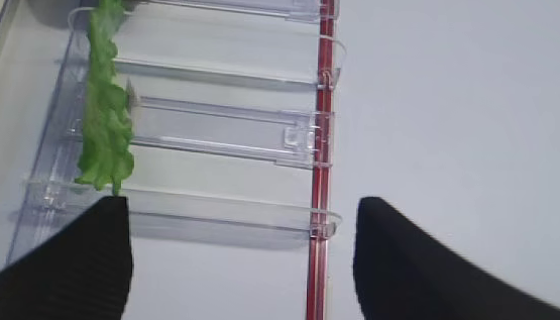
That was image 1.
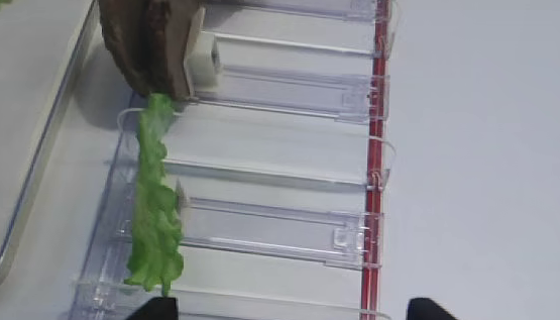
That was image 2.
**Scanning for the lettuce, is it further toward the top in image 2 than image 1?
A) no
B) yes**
A

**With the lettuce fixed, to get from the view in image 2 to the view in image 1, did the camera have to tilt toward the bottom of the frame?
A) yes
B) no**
A

